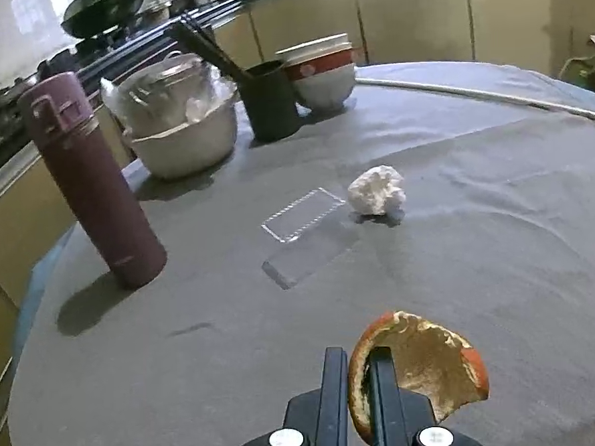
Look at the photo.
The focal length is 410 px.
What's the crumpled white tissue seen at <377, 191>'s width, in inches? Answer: 2.1
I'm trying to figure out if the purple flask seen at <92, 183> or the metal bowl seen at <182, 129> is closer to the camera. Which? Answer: purple flask
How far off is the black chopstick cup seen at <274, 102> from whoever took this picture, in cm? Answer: 54.3
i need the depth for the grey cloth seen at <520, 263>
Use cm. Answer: 31.4
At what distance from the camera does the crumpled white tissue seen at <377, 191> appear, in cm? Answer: 38.2
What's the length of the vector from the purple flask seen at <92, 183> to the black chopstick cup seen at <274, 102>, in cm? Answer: 30.2
